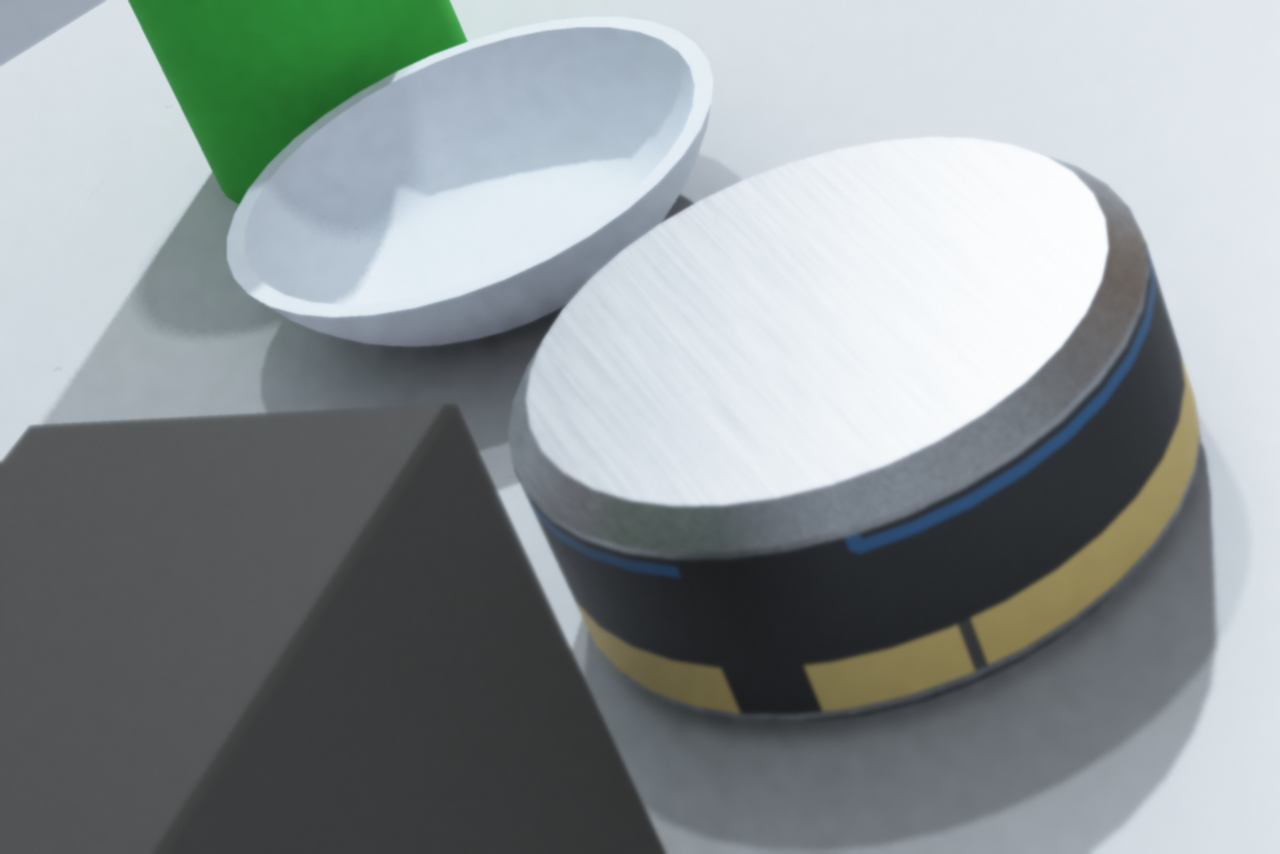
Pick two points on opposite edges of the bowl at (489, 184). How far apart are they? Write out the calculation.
Real size ≈ 7.8 cm
Edge pixels: (249, 294), (712, 83)
Apparent size = √((712 − 249)² + (294 − 83)²) = 509 px
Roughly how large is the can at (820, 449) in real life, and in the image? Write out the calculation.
Real size ≈ 8.3 cm
Edge pixels: (560, 569), (1161, 292)
Apparent size = √((1161 − 560)² + (569 − 292)²) = 662 px
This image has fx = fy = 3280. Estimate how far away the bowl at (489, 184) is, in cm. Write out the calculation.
Depth = focal length × real size / apparent size = 3280 × 7.8 / 509 = 50.3 cm
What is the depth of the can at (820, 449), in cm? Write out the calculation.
Depth = focal length × real size / apparent size = 3280 × 8.3 / 662 = 41.1 cm
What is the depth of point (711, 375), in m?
0.411
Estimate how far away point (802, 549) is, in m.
0.384
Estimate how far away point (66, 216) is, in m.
0.596
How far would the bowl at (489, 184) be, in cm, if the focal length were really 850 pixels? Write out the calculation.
Depth = focal length × real size / apparent size = 850 × 7.8 / 509 = 13.0 cm
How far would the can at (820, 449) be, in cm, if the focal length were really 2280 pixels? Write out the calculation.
Depth = focal length × real size / apparent size = 2280 × 8.3 / 662 = 28.6 cm
